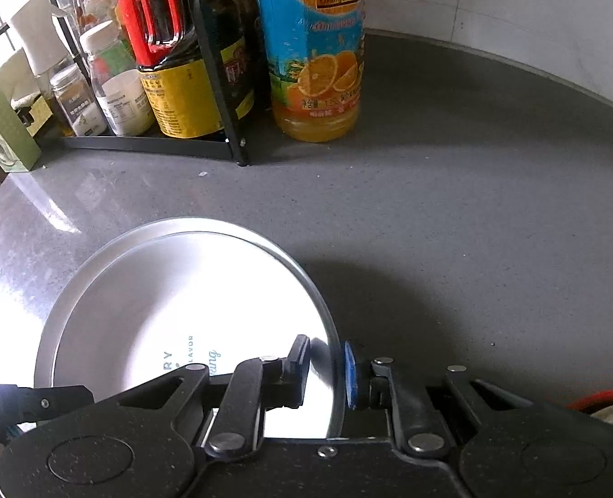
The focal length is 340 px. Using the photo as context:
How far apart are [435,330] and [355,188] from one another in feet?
0.424

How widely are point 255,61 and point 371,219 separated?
6.95 inches

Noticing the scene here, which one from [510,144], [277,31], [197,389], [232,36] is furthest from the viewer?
[510,144]

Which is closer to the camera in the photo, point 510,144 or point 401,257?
point 401,257

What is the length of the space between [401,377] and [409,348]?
127mm

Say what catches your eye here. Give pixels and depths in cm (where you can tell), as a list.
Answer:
- grey counter [454, 217]: 24.9 cm
- black wire rack [222, 99]
- orange juice bottle [318, 53]: 22.0 cm

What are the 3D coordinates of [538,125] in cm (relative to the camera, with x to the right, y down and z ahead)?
(26.8, -14.9, 30.8)

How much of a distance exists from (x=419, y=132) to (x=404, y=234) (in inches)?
4.90

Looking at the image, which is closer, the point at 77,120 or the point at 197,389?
the point at 197,389

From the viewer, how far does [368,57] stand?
1.165 feet

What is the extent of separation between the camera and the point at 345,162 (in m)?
0.288

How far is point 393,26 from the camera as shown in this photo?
327 millimetres

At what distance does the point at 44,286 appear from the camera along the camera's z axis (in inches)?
9.81

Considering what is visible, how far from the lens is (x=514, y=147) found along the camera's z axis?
0.289 m

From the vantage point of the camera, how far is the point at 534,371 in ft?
0.589

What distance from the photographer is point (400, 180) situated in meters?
0.272

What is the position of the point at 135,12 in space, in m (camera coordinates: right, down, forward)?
(-0.130, -0.178, 0.182)

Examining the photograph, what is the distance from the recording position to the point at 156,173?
30.4cm
